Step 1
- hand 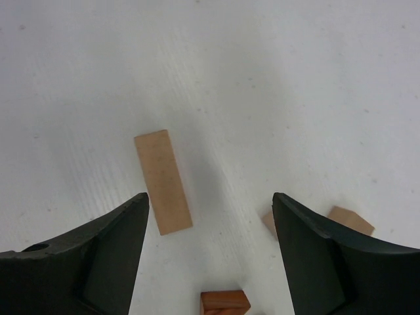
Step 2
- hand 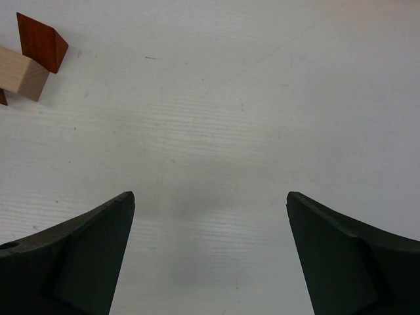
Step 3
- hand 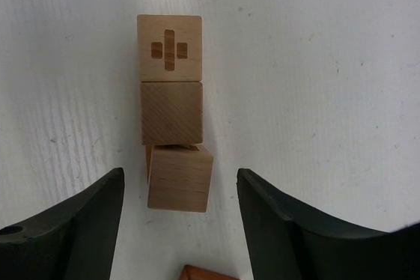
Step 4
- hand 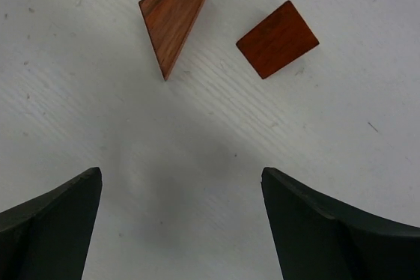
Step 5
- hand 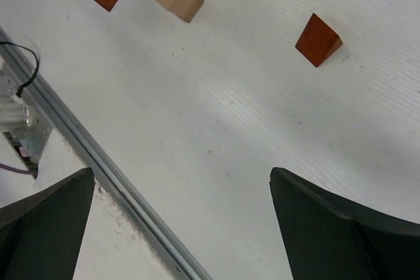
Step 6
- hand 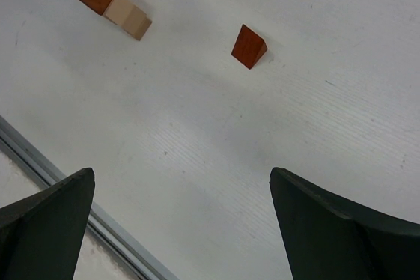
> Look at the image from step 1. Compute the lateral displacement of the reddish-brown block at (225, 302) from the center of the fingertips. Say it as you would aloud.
One centimetre to the right.
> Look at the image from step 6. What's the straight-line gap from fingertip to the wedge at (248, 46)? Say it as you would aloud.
Twenty centimetres.
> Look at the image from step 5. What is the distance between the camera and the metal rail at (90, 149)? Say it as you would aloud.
Forty-four centimetres.
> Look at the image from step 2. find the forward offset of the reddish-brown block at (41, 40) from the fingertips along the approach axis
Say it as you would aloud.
Twelve centimetres.
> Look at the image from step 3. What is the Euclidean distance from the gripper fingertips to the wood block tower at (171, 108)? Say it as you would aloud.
Three centimetres.
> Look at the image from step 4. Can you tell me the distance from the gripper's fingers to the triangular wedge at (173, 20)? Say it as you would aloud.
Eight centimetres.
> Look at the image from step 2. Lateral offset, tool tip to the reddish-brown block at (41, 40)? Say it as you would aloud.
Fourteen centimetres to the left.
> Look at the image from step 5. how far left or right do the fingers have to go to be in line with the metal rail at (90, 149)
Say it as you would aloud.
Fourteen centimetres to the left.
